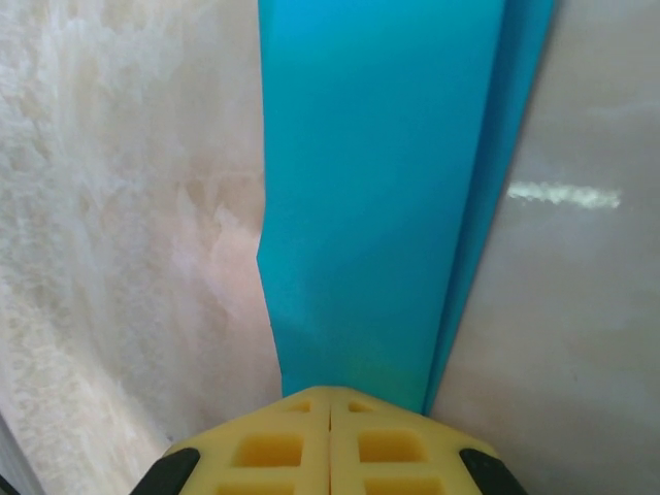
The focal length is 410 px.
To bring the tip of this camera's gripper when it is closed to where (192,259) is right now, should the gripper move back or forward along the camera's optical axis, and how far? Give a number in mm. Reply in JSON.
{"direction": "forward", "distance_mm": 36}

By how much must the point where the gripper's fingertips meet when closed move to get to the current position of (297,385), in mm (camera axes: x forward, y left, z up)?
(7, 9, 2)

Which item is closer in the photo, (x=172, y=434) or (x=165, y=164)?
(x=165, y=164)

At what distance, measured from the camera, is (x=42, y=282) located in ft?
0.829

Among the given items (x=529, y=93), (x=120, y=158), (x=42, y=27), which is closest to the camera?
(x=529, y=93)

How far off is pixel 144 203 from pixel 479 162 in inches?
4.77

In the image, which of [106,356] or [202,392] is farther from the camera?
[106,356]

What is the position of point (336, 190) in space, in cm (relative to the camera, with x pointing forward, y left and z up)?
(8.4, -0.1, 1.3)

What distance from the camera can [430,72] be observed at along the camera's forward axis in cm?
6.7

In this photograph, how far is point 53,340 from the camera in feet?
0.839

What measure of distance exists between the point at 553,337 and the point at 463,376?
0.018 meters

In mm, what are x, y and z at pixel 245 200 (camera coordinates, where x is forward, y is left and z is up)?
(107, 22, 14)

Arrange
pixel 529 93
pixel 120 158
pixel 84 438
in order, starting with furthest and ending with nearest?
pixel 84 438, pixel 120 158, pixel 529 93

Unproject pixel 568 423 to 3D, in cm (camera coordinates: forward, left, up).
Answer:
(6.3, -3.7, -2.7)

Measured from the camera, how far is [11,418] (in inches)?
15.73

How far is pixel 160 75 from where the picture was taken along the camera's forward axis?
127 millimetres

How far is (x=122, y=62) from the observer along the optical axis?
142 mm

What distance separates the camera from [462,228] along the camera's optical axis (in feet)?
0.226

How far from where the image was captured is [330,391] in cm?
8.5

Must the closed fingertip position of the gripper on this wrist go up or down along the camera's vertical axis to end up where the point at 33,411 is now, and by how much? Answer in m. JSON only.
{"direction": "down", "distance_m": 0.095}

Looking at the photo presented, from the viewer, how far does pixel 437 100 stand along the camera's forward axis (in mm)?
68

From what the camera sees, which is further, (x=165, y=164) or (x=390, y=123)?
(x=165, y=164)

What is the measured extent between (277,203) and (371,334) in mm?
38

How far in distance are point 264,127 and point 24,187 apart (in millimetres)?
233

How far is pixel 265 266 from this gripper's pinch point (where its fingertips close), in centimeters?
3.7

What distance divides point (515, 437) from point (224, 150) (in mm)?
95

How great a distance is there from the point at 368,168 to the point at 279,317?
0.146 ft
